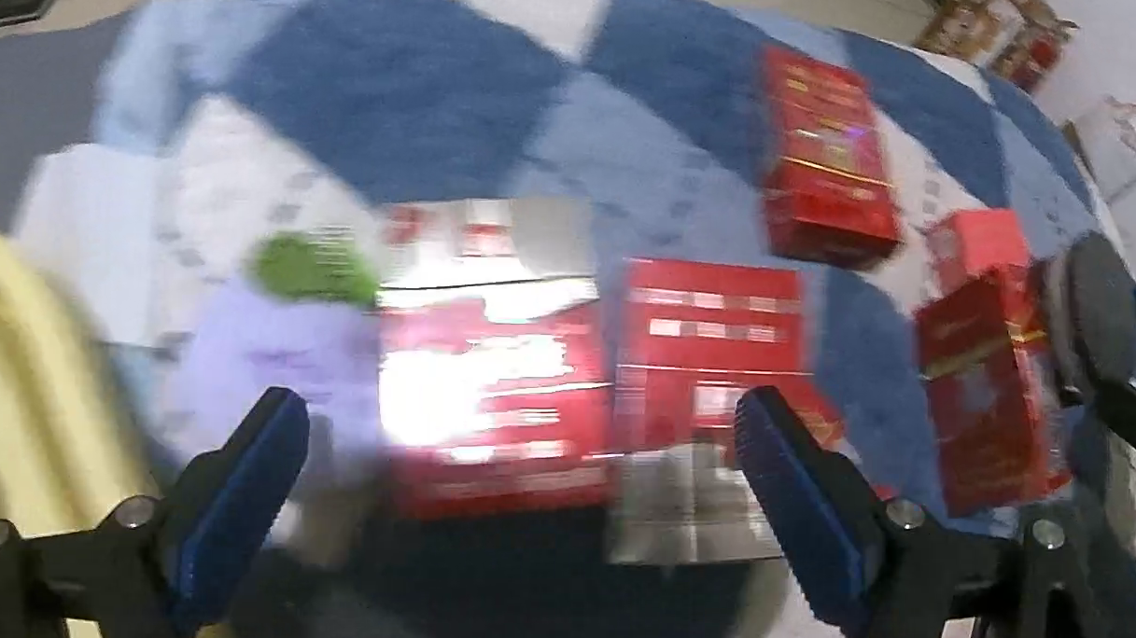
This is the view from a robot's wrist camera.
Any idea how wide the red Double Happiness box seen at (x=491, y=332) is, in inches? About 2.1 inches.
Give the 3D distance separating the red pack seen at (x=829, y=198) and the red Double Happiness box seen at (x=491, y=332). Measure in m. About 0.128 meters.
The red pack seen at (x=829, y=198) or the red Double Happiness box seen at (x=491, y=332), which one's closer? The red Double Happiness box.
